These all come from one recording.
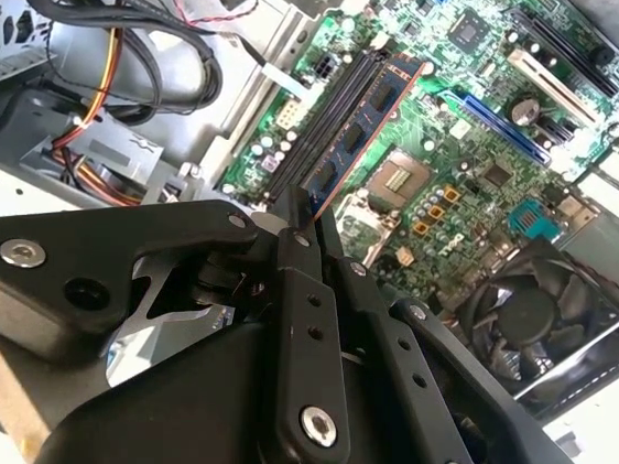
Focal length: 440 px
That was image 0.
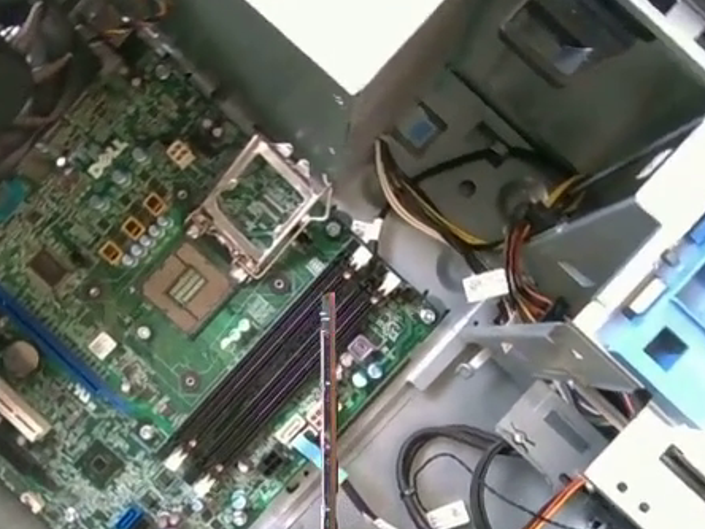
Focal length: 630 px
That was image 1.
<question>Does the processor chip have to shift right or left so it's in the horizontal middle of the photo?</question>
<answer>Right</answer>
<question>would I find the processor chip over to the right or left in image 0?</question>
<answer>Right</answer>
